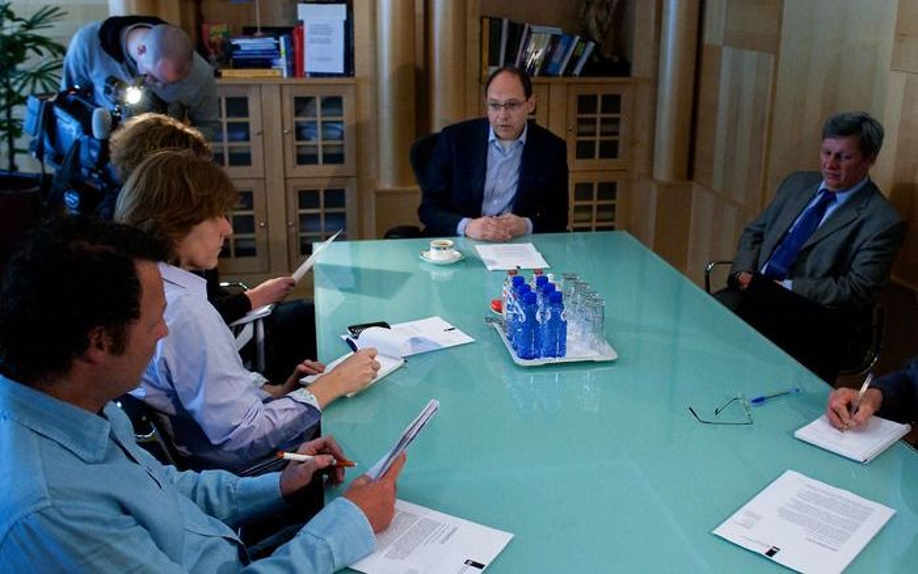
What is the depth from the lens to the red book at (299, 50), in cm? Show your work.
Opposite edges: (298, 24), (299, 77)
Real span across the view ≈ 27.7 cm
Span in the image = √((299 - 298)² + (77 - 24)²) = 53 px
Focal length ≈ 910 px
Depth = focal length × real span / span in the image = 910 × 27.7 / 53 = 475.6 cm
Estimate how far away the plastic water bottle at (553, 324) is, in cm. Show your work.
Opposite edges: (557, 290), (554, 358)
Real span across the view ≈ 16.1 cm
Span in the image = √((557 - 554)² + (358 - 290)²) = 68 px
Depth = focal length × real span / span in the image = 910 × 16.1 / 68 = 215.5 cm
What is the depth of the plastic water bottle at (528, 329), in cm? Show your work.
Opposite edges: (527, 290), (527, 359)
Real span across the view ≈ 16.5 cm
Span in the image = 359 - 290 = 69 px
Depth = focal length × real span / span in the image = 910 × 16.5 / 69 = 217.6 cm
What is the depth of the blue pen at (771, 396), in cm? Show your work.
Opposite edges: (750, 402), (799, 390)
Real span across the view ≈ 11.3 cm
Span in the image = √((799 - 750)² + (402 - 390)²) = 50 px
Depth = focal length × real span / span in the image = 910 × 11.3 / 50 = 205.7 cm
